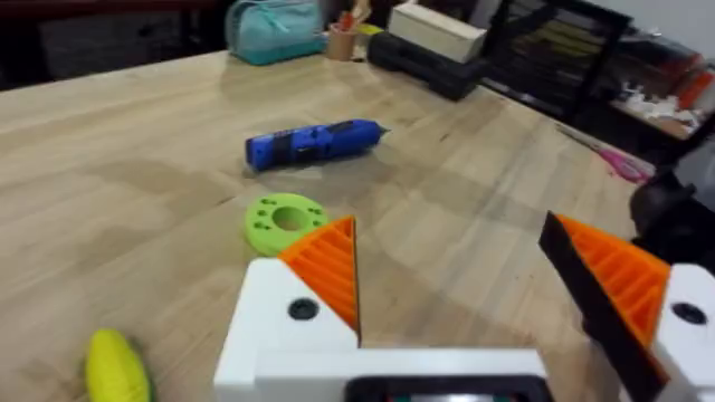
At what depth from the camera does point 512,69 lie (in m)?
1.771

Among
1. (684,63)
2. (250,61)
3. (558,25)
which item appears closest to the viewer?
(250,61)

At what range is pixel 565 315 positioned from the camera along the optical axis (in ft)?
1.456

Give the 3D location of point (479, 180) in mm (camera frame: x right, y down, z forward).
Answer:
(192, -38, 623)

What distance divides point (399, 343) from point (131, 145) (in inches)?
15.09

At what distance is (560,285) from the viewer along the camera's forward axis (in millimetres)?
478

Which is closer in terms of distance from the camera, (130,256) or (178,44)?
(130,256)

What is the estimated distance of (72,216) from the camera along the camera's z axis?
1.266 ft

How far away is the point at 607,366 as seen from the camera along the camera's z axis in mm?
403

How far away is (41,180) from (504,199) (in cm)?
56.7

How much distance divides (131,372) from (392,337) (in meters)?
0.208

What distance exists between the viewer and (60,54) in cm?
208.3

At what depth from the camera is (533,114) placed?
35.59 inches

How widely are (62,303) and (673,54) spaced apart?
7.585 feet

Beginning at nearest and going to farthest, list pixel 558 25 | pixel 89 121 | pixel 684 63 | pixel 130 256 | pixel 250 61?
pixel 130 256, pixel 89 121, pixel 250 61, pixel 558 25, pixel 684 63

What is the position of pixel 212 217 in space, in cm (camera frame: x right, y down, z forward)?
(-14.9, 1.3, 42.9)

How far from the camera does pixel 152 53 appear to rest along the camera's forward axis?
7.544ft

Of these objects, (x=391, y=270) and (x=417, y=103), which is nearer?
(x=391, y=270)

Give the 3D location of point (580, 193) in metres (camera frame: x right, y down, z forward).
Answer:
(0.371, -0.019, 0.667)

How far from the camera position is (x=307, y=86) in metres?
0.734

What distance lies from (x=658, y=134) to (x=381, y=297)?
1.934 meters

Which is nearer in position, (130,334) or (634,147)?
(130,334)

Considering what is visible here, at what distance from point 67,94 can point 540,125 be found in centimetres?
83.5
